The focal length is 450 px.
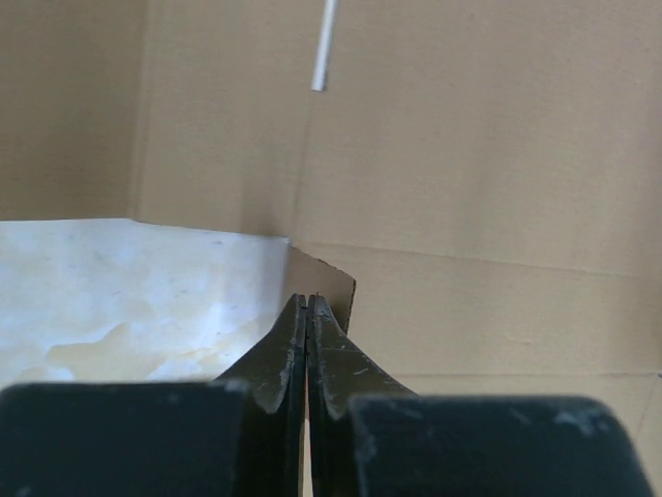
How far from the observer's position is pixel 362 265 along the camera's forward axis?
203 mm

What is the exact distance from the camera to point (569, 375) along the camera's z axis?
266 mm

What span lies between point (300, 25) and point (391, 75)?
4.3 centimetres

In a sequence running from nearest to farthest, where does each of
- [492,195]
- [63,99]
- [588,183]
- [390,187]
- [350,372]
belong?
[350,372]
[63,99]
[390,187]
[492,195]
[588,183]

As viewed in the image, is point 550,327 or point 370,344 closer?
point 370,344

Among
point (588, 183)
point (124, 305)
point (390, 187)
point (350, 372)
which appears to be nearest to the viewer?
point (350, 372)

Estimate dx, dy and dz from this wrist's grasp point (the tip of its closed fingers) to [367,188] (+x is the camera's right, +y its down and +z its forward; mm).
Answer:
(24, -45, 47)

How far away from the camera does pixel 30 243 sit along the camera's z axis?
154 millimetres

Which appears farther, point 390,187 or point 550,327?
point 550,327

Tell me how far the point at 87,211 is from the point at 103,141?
2.6 cm

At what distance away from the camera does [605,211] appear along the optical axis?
0.249m

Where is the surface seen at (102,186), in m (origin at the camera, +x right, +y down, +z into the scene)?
(-0.083, -0.022, 0.158)

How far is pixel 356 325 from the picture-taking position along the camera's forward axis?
209 millimetres

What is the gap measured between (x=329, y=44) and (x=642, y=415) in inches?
11.92

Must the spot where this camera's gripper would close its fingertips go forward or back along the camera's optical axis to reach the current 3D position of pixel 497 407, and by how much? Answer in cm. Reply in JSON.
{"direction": "back", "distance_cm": 11.6}

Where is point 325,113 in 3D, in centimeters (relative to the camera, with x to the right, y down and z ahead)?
(-0.3, -5.5, 18.1)

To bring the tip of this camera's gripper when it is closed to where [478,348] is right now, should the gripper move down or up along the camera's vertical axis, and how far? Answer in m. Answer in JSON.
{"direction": "down", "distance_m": 0.033}

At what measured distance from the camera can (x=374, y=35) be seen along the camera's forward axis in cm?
18.2

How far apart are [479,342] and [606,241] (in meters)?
0.093

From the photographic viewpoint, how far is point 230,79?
166mm

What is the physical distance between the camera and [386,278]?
0.685ft

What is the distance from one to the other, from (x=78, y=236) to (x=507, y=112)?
7.58 inches

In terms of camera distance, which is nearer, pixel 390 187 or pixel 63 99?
pixel 63 99

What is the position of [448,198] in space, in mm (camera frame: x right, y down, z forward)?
(54, -23, 211)

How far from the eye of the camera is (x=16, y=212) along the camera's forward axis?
0.150 metres

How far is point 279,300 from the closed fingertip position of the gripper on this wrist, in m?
0.046
